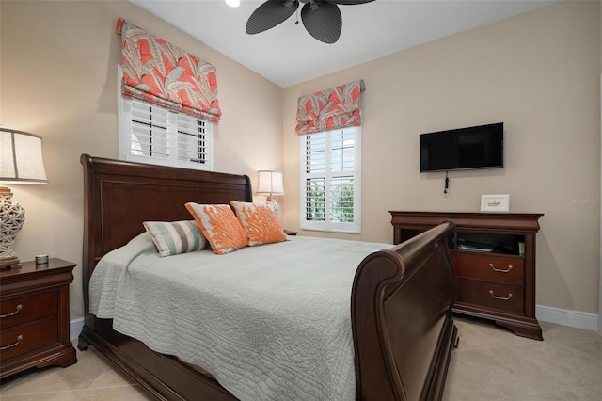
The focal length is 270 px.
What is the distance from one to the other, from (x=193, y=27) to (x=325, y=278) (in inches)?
114

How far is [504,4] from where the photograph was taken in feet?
7.99

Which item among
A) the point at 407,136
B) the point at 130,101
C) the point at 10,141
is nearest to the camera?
the point at 10,141

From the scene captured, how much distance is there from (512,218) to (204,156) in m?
3.08

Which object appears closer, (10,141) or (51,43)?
(10,141)

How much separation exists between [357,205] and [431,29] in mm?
2079

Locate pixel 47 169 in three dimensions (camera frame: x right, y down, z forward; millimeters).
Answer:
(-1846, -223, 1937)

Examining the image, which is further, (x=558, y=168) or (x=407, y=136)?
(x=407, y=136)

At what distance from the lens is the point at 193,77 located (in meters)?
2.80

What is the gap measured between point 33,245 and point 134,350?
1126 millimetres

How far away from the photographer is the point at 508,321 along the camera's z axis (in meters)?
2.21

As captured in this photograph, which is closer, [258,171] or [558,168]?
[558,168]

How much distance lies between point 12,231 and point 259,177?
2.33 m

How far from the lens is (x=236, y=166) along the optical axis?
11.2 feet

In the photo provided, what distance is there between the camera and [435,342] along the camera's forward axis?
1.45 m

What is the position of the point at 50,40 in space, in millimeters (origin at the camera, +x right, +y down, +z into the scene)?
(-1850, -1184, 1963)

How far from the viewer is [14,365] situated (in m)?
1.54

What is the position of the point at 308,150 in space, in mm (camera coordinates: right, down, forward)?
(105, -747, 3949)

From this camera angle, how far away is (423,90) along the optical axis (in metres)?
3.05

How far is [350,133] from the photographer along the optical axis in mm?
3564

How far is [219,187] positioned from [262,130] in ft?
4.07

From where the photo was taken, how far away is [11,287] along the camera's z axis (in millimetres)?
1517

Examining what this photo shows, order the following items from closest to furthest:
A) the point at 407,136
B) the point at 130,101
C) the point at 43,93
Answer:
the point at 43,93 → the point at 130,101 → the point at 407,136
